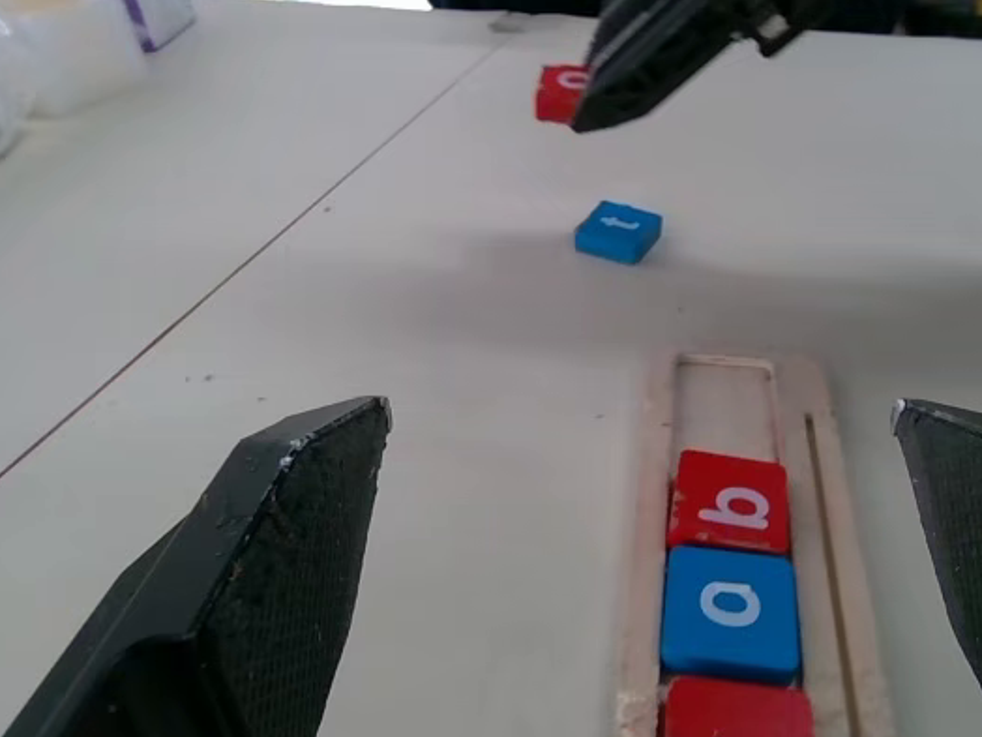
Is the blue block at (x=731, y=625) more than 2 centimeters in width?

Yes

